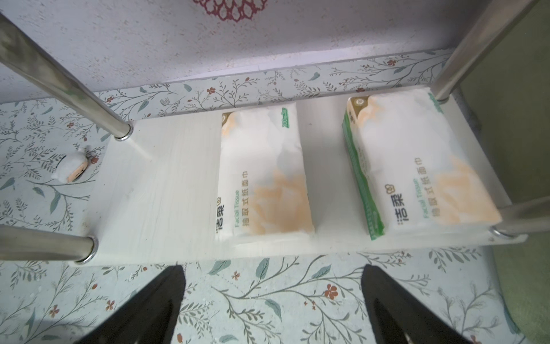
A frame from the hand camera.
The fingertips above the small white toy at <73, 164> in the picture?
No.

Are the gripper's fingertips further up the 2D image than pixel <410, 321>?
Yes.

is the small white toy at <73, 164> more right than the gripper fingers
no

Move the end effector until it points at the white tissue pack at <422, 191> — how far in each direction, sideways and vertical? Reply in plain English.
12 cm right and 0 cm up in the tool frame.

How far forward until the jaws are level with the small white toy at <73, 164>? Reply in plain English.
About 25 cm along the axis.

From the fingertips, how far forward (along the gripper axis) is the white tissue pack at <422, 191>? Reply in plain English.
I'd say 7 cm.

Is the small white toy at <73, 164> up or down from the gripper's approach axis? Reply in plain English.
To aim directly at the small white toy at <73, 164>, the end effector must shift, in its own frame, down.

